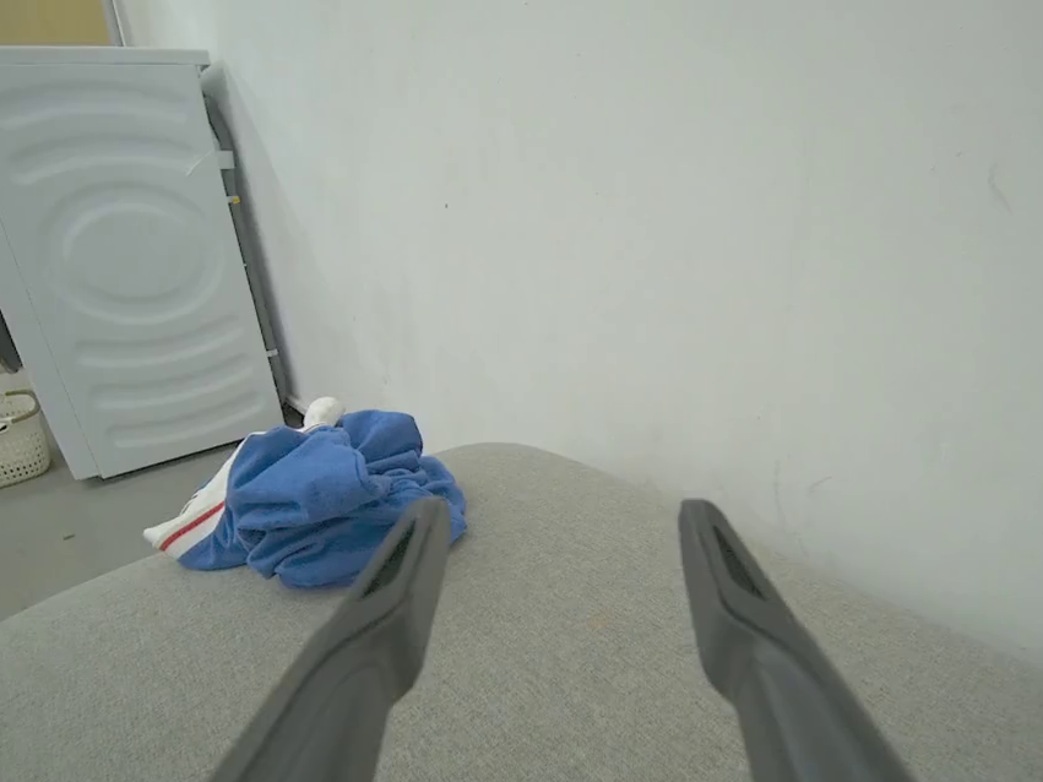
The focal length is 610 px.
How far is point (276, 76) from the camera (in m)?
1.105
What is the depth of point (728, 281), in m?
0.508
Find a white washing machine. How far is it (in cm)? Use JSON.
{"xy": [109, 298], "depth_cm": 127.1}
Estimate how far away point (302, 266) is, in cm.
131.3
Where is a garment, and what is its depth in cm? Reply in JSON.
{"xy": [316, 485], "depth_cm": 33.5}
